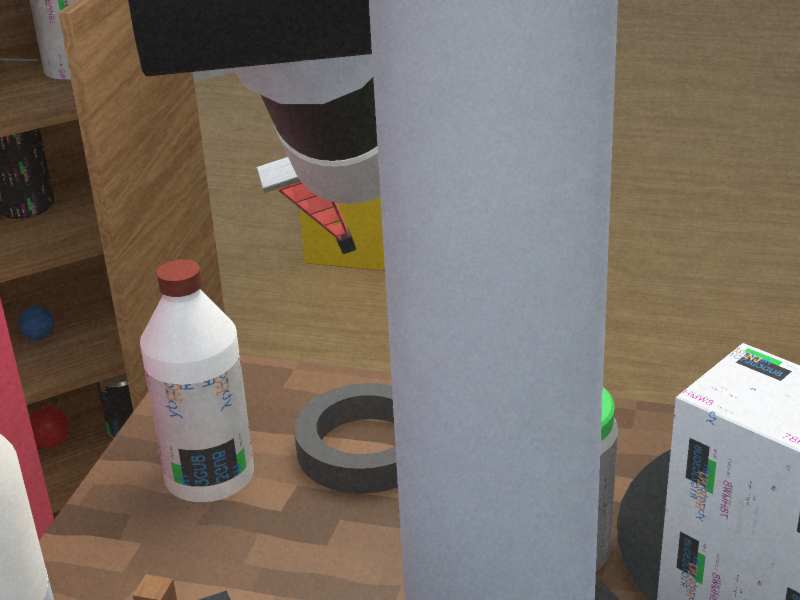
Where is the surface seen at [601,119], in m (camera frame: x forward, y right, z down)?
(0.406, 0.066, -0.059)

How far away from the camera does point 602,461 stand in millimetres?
794

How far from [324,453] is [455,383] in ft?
1.684

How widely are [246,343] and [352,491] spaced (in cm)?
163.8

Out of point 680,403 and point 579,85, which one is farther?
point 680,403

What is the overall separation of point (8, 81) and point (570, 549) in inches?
53.90

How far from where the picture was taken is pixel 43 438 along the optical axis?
1891mm

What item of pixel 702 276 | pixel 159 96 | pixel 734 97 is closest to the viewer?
pixel 159 96

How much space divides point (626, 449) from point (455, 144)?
0.616 meters

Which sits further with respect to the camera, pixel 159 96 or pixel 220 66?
pixel 159 96

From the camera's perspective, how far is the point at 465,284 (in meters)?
0.416

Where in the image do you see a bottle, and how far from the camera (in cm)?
[196, 390], 87.9 cm

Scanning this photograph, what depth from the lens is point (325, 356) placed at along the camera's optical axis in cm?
249.2

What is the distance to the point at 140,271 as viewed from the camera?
1.487 metres

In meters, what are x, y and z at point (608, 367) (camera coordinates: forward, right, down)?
(2.418, 0.408, 0.132)

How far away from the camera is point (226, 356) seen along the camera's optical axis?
88.2 cm

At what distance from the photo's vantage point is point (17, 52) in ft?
5.750

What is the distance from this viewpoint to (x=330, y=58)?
1.656 feet
